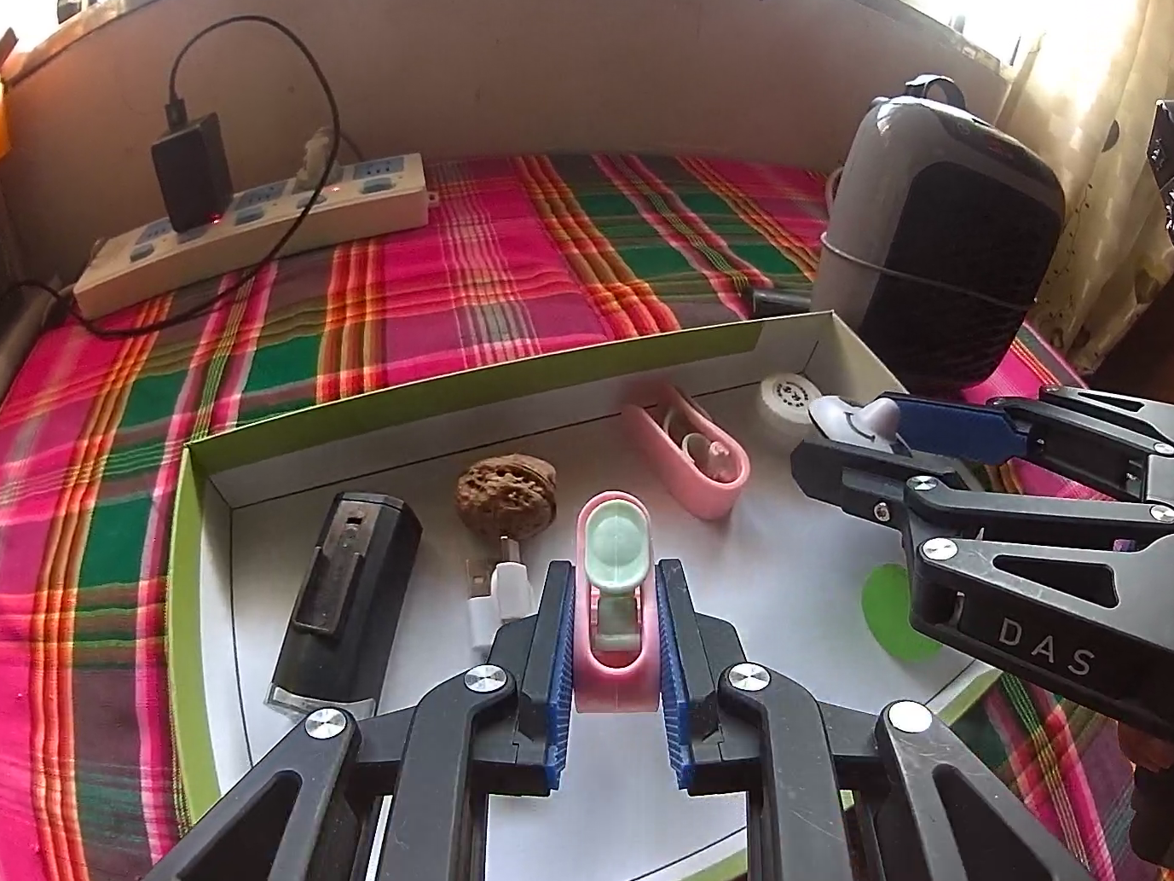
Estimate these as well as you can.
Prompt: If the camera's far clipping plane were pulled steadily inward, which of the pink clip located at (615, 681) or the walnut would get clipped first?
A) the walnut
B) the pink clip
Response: A)

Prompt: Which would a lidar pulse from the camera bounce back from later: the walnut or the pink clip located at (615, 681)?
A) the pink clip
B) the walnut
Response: B)

